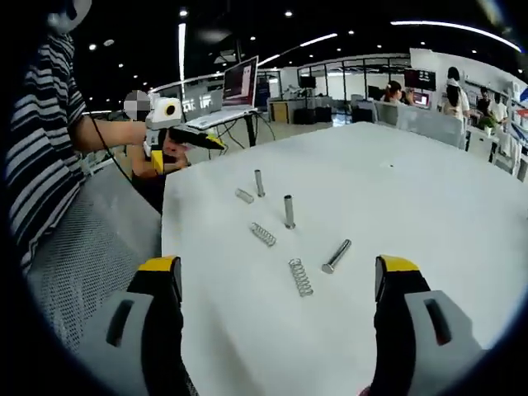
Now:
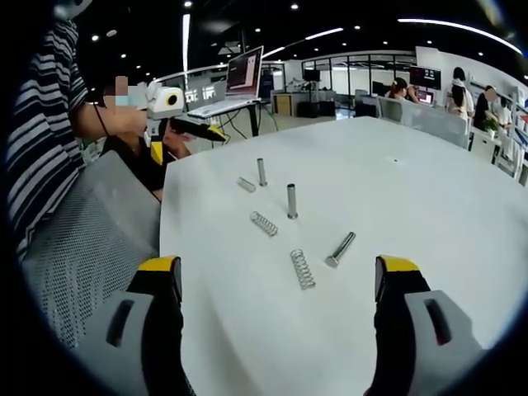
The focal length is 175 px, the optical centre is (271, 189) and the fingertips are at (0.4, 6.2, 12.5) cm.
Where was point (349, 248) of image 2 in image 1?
[345, 255]
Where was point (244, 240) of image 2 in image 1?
[243, 250]
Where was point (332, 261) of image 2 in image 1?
[328, 268]
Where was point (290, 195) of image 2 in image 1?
[287, 205]
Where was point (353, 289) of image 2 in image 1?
[349, 296]
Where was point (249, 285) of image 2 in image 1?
[249, 293]
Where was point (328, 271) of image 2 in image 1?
[325, 278]
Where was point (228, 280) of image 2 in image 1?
[228, 288]
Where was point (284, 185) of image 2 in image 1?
[281, 196]
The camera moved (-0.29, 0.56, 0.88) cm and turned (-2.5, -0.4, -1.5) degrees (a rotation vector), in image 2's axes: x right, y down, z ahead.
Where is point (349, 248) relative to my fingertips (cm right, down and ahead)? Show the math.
Match in image 1: (345, 255)
Lens distortion: too large to triangulate
Estimated depth ≈ 20.7 cm
Right of the camera ≈ 10.4 cm
Down from the camera ≈ 7.9 cm
From the fingertips = (right, down, depth) - fingertips = (10.4, 7.9, 20.7) - (0.4, 6.2, 12.5) = (10.0, 1.7, 8.2) cm
Between the fingers? no
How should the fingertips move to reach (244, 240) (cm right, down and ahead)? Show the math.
Match in image 1: (243, 250)
Lens distortion: small
Corrected for the turn = (243, 250) rotated by (2.5, 0.4, 1.5) degrees = (243, 241)
Disparity in x = 243 - 244 = -1 px, too small to triangulate
Estimated depth ≈ 24.3 cm
Right of the camera ≈ -3.9 cm
Down from the camera ≈ 7.3 cm
From the fingertips = (right, down, depth) - fingertips = (-3.9, 7.3, 24.3) - (0.4, 6.2, 12.5) = (-4.3, 1.1, 11.8) cm
Between the fingers? no
